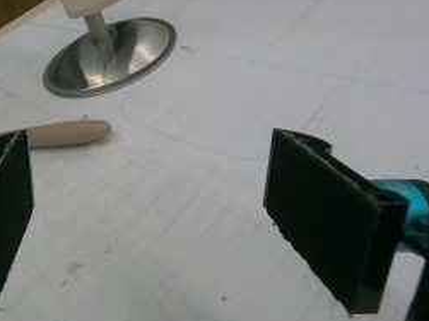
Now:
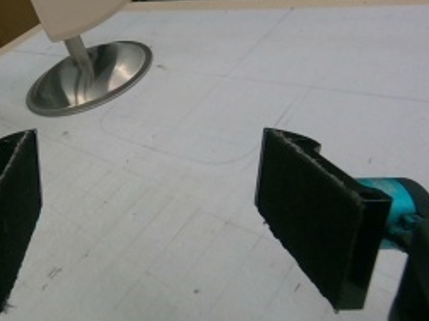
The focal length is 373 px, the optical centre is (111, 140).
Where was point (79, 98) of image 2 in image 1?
[98, 79]
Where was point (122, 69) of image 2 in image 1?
[144, 49]
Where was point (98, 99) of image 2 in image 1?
[118, 82]
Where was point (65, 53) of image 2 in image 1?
[84, 29]
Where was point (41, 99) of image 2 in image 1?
[59, 79]
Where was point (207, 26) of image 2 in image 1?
[236, 4]
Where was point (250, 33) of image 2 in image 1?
[283, 14]
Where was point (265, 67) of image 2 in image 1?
[300, 54]
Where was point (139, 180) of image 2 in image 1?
[163, 172]
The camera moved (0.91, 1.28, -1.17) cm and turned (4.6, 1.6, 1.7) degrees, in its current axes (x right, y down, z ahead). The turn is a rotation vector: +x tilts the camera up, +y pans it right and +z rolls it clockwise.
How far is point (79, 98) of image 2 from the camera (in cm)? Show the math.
Match in image 1: (98, 79)
Lens distortion: small
Corrected for the turn = (98, 79) rotated by (-4.6, -1.6, -1.7) degrees = (86, 110)
Parallax in y = 110 - 98 = 12 px
Pixels from centre = 110 - 140 = -30 px
Depth = (focal length * move down - pixels from centre * move ahead) / parallax = (373 * 1.28 - (-30) * (-1.17)) / 12 = (477.44 - 35.1) / 12 = 442.34 / 12 = 36.9 cm
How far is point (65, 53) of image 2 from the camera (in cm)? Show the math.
Match in image 1: (84, 29)
Lens distortion: small
Corrected for the turn = (84, 29) rotated by (-4.6, -1.6, -1.7) degrees = (71, 62)
Parallax in y = 62 - 53 = 9 px, too small to triangulate
Depth ~ 49.3 cm
